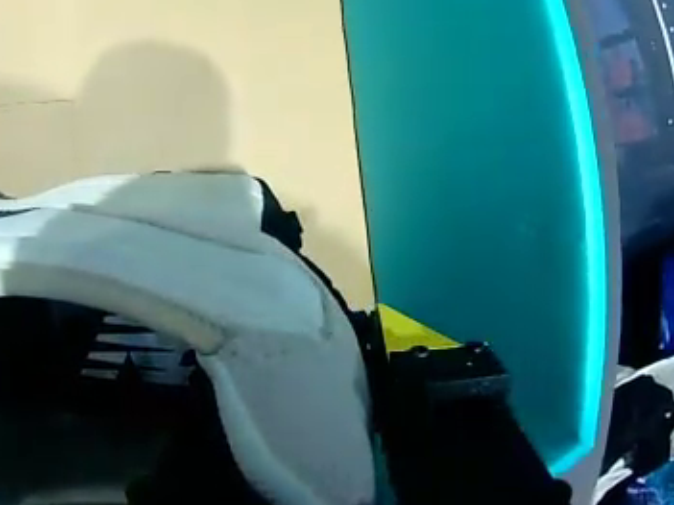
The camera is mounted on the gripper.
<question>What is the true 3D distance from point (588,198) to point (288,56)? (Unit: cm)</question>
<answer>I get 16.3 centimeters.</answer>
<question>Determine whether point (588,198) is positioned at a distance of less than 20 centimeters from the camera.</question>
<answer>yes</answer>
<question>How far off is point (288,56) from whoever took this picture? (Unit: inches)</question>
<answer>7.6 inches, roughly.</answer>
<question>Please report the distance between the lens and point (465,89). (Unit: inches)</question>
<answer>It's about 4.9 inches away.</answer>
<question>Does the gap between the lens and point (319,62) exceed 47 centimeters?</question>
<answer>no</answer>
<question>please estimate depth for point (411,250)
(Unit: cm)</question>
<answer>Estimated at 17.7 centimeters.</answer>
